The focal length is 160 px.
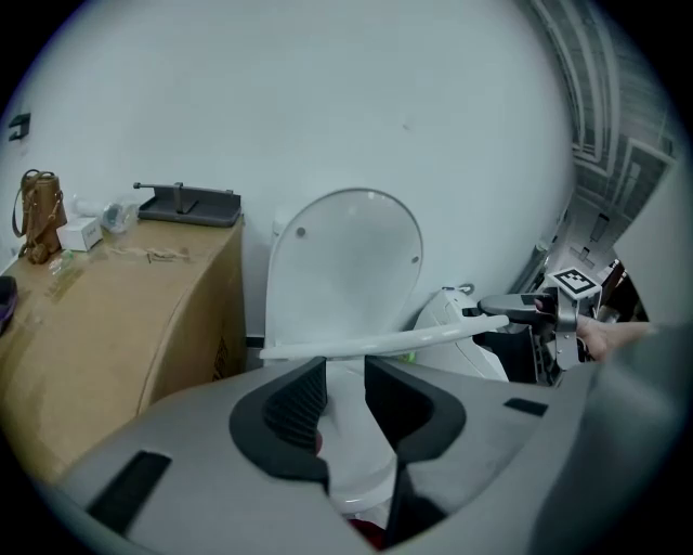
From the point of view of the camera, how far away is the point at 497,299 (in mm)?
175

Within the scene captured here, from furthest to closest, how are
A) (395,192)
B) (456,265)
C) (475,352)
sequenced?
1. (456,265)
2. (475,352)
3. (395,192)

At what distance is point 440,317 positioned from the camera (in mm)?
786

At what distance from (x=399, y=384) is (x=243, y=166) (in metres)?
0.53

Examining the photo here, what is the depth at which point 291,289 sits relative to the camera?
1.044 ft

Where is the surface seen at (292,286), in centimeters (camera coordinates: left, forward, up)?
(10.4, 31.5, -1.9)

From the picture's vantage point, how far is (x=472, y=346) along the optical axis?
0.60 m

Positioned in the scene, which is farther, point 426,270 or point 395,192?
point 426,270

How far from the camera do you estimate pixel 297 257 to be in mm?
289

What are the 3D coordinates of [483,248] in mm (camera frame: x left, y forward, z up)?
(-839, 817, 174)

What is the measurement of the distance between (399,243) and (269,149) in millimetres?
405

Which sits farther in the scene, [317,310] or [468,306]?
[468,306]

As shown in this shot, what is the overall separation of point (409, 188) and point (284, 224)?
457 mm

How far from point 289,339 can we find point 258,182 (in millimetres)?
427

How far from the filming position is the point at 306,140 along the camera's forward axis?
1.147 ft

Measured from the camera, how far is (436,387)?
0.205 feet

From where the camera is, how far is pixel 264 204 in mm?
419

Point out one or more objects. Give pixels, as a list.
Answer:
- seat (368, 346)
